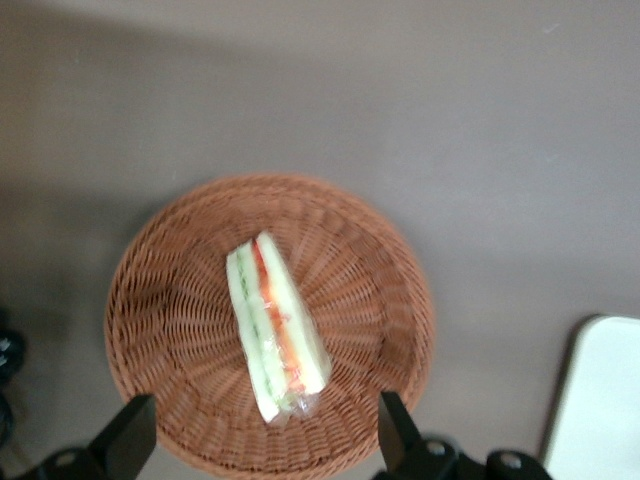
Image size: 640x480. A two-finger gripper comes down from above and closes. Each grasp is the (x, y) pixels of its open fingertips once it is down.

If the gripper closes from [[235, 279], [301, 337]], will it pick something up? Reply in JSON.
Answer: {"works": false, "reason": "finger_hits_object"}

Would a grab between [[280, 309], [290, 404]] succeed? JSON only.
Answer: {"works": false, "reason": "slips"}

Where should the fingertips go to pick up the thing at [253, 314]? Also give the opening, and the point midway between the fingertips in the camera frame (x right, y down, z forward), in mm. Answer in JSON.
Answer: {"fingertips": [[226, 359], [328, 308]], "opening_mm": 89, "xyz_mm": [-36, 69, 301]}

